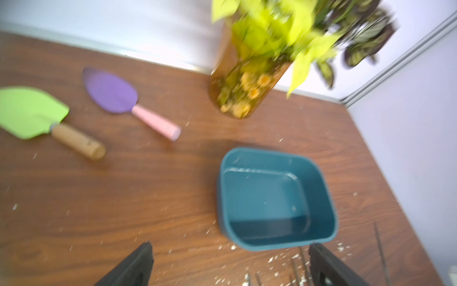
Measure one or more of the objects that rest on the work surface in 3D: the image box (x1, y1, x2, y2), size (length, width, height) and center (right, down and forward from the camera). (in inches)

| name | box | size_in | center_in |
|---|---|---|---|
| purple trowel | [83, 67, 181, 141] | [8.6, 2.6, 1.5] | [-7.4, -2.8, 12.5] |

